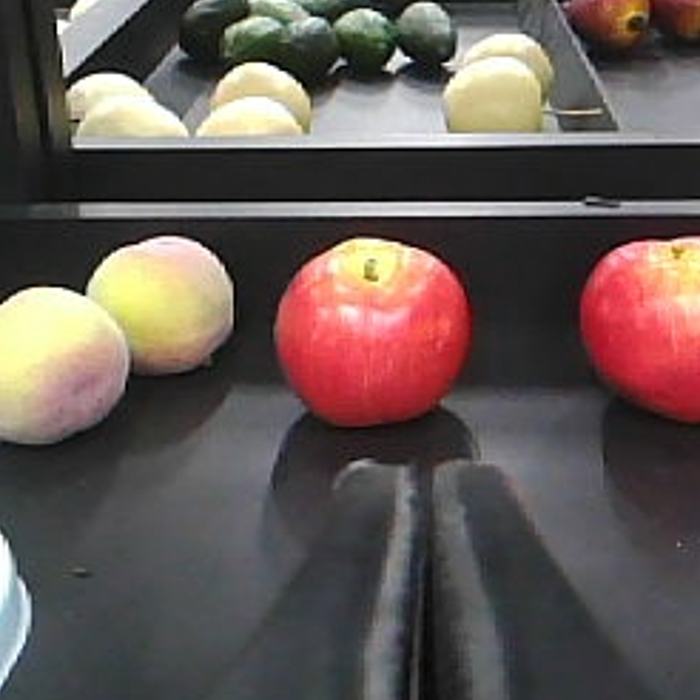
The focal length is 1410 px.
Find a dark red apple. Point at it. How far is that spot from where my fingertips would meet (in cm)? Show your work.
Where the fingertips would meet: at (415, 569), depth ~ 12.0 cm
Dark red apple: at (675, 311), depth ~ 67.5 cm
Forward = object depth - fingertip depth = 67.5 - 12.0 = 55.5 cm
Right of the fingertips ~ 12.5 cm
Down from the fingertips ~ 1.5 cm
Straight-line distance = sqrt(forward**2 + right**2 + down**2) = sqrt(55.5**2 + 12.5**2 + 1.5**2) = 56.9 cm
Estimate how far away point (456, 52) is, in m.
1.376
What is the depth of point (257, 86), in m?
1.050
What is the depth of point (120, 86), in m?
1.038
